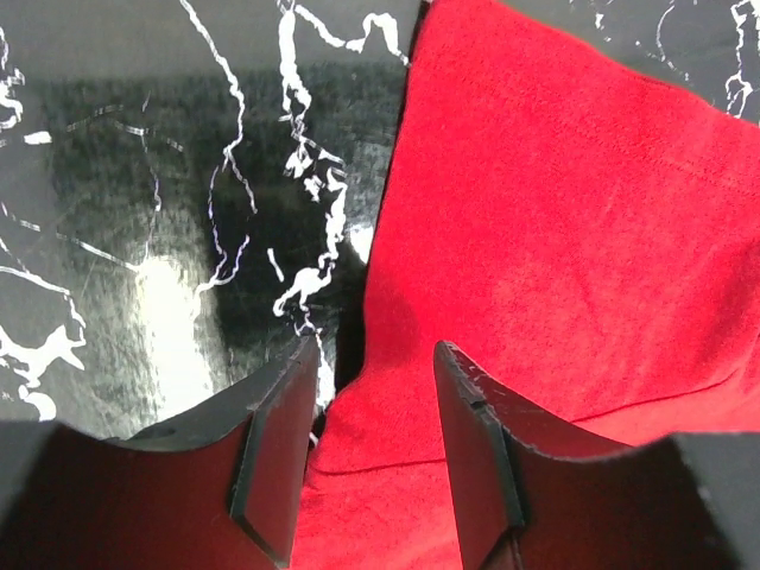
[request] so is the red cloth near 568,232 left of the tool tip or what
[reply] No.
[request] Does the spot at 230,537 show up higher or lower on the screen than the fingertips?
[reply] Lower.
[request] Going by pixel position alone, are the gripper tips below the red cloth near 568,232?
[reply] Yes.
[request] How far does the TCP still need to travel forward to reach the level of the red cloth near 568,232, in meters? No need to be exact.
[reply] 0.05 m.
